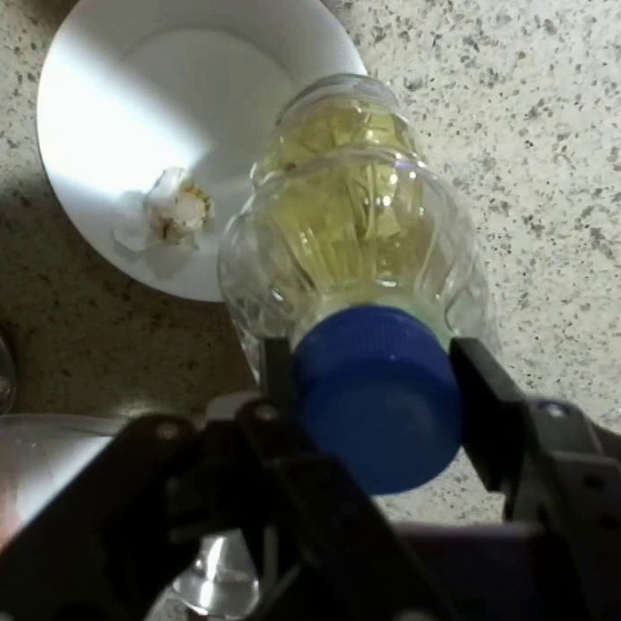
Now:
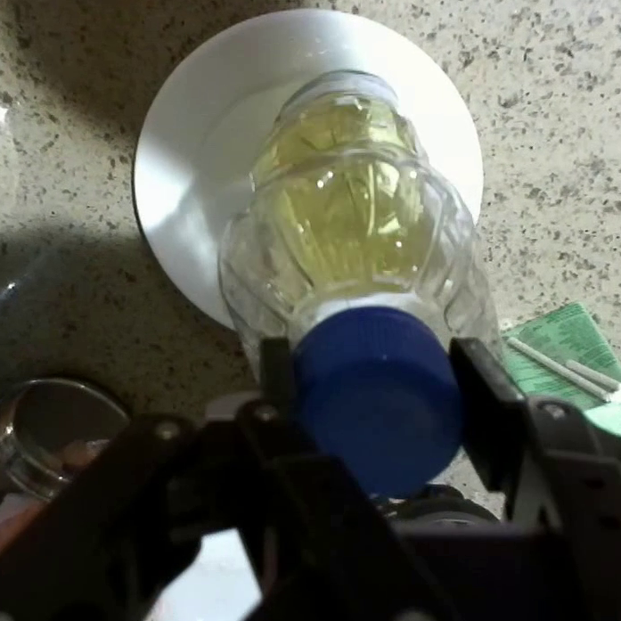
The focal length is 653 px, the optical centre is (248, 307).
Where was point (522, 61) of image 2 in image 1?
[431, 46]
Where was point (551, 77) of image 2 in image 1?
[456, 67]
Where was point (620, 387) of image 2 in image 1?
hidden
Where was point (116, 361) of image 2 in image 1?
[2, 286]
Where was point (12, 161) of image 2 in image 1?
out of view
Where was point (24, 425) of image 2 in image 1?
out of view
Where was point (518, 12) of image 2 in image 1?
out of view
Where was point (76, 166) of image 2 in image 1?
out of view
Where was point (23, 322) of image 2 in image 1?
out of view
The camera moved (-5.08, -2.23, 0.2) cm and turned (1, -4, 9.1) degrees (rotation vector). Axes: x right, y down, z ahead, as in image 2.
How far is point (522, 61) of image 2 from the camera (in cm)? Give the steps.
In image 1: (431, 46)
Lens distortion: small
Corrected for the turn = (431, 46) rotated by (-1, 4, -9.1) degrees = (436, 24)
Parallax in x = 436 - 522 = -86 px
Pixels from centre = 436 - 248 = 188 px
Depth = (focal length × move right - pixels from centre × move ahead) / parallax = (653 × (-5.08) - 188 × 0.2) / (-86) = (-3317.24 - 37.6) / (-86) = -3354.84 / (-86) = 39.0 cm
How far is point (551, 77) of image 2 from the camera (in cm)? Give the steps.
In image 1: (456, 67)
Lens distortion: small
Corrected for the turn = (456, 67) rotated by (-1, 4, -9.1) degrees = (465, 41)
Parallax in x = 465 - 551 = -86 px
Pixels from centre = 465 - 248 = 217 px
Depth = (focal length × move right - pixels from centre × move ahead) / parallax = (653 × (-5.08) - 217 × 0.2) / (-86) = (-3317.24 - 43.4) / (-86) = -3360.64 / (-86) = 39.1 cm
